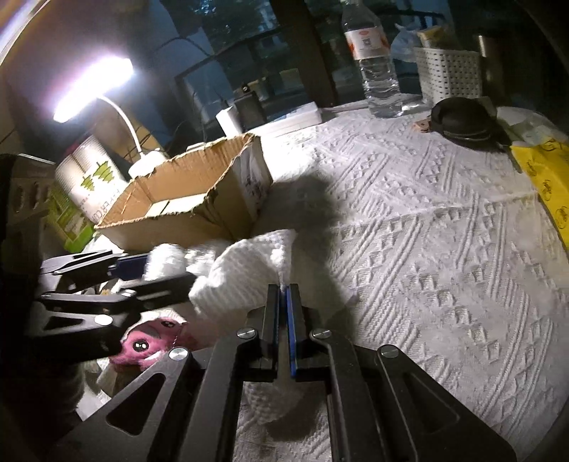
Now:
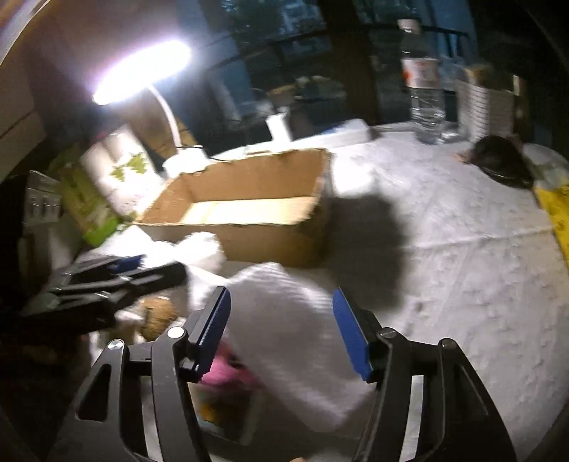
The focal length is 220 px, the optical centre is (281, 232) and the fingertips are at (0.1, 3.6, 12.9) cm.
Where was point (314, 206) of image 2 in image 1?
[211, 189]
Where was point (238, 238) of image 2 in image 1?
[163, 229]
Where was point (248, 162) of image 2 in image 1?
[188, 158]
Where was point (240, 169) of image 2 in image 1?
[184, 166]
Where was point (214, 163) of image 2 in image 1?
[162, 163]
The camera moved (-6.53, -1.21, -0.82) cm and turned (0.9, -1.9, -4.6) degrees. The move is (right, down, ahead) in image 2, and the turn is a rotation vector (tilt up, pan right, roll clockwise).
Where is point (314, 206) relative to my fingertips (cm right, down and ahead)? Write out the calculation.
Same point in image 1: (211, 189)
Lens distortion: small
Corrected for the turn = (211, 189) rotated by (-0.9, 1.9, 4.6) degrees = (223, 188)
Parallax in x = 223 - 314 = -91 px
Pixels from centre = 223 - 281 = -58 px
Depth = (focal length · move right - pixels from centre · move ahead) / parallax = (220 · (-6.53) - (-58) · (-0.82)) / (-91) = (-1436.6 - 47.56) / (-91) = -1484.16 / (-91) = 16.3 cm
Right of the camera = (x - centre x) · depth / focal length = (314 - 281) · 16.3 / 220 = 2.4 cm
Down from the camera = (y - centre y) · depth / focal length = (206 - 232) · 16.3 / 220 = -1.9 cm
Offset = (right, down, depth) - fingertips = (2.4, -1.9, 16.3) - (0.1, 3.6, 12.9) = (2.3, -5.5, 3.4) cm
Would closing now pinch that exact spot? no
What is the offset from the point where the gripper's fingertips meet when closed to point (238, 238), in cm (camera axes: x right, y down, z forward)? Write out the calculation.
Same point in image 1: (163, 229)
Lens distortion: too large to triangulate
Estimated depth ≈ 19.0 cm
Right of the camera = (x - centre x) · depth / focal length = (238 - 281) · 19.0 / 220 = -3.7 cm
Down from the camera = (y - centre y) · depth / focal length = (238 - 232) · 19.0 / 220 = 0.5 cm
Offset = (right, down, depth) - fingertips = (-3.7, 0.5, 19.0) - (0.1, 3.6, 12.9) = (-3.8, -3.1, 6.1) cm
Would closing now pinch that exact spot? no
